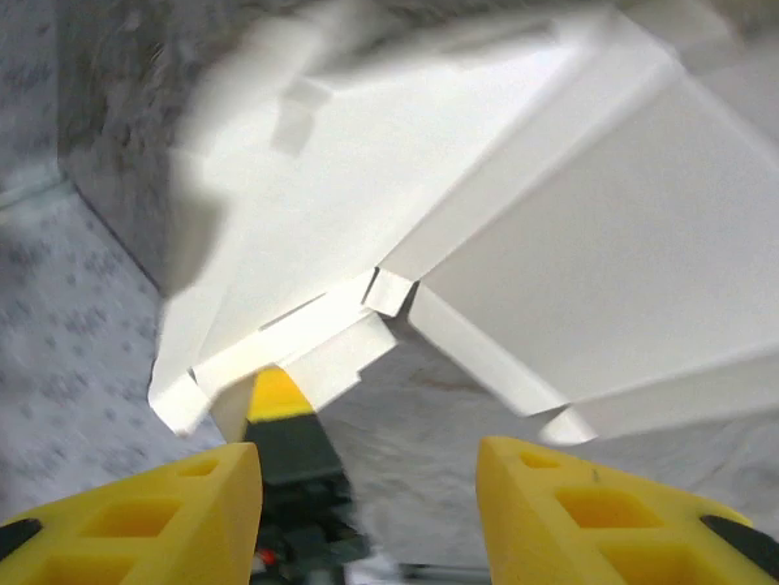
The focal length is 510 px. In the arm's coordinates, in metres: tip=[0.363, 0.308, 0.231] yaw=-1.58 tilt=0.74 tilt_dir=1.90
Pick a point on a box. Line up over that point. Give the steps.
Box: at (571, 220)
Going straight down, the gripper lands at: (681, 123)
Gap right in the image ≈ -0.034 m
Gap up in the image ≈ -0.061 m
Image right, in the arm's axes = (cos(yaw), sin(yaw)) = (cos(-1.58), sin(-1.58)) = (-0.009, -1.000)
Image up, in the arm's axes = (-sin(yaw), cos(yaw)) = (1.000, -0.009)
Move = gap right × image right + gap up × image up = -0.034 × (-0.009, -1.000) + (-0.061) × (1.000, -0.009) = (-0.061, 0.035) m
Target = tip + move = (0.363, 0.308) + (-0.061, 0.035) = (0.302, 0.343) m
Distance to move = √((-0.061)² + 0.035²) = 0.070 m
Already lined up (within 0.02 m)? 0.070 ≥ 0.02, so no
